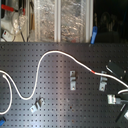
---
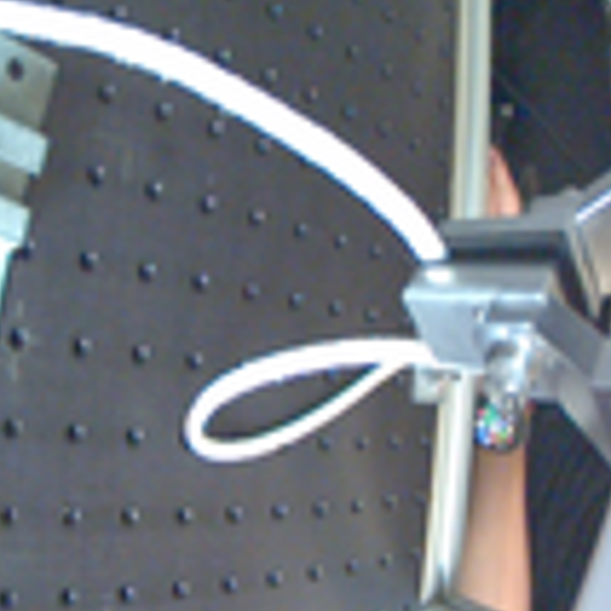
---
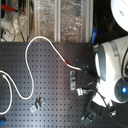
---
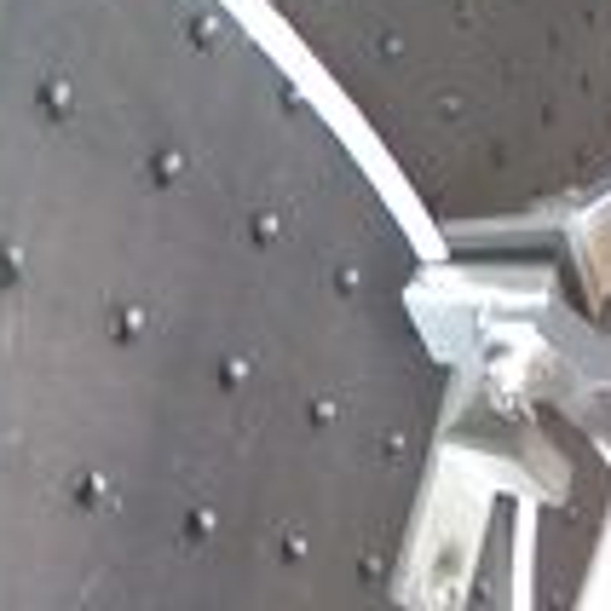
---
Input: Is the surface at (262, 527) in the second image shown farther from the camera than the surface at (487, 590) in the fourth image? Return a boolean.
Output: True
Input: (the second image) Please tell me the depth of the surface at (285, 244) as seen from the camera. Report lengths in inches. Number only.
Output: 11.1
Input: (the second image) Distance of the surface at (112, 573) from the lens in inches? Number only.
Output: 9.1
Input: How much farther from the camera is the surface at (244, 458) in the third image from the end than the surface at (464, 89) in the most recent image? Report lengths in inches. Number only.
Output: 3.9
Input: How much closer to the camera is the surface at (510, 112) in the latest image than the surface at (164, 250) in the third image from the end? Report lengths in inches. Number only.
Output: 2.3
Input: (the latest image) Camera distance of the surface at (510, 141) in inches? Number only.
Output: 7.3
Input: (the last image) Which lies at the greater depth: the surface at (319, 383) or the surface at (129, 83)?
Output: surface at (319, 383)
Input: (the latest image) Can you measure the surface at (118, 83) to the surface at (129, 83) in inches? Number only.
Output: 0.1
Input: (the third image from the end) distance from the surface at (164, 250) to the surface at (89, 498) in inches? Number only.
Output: 3.2
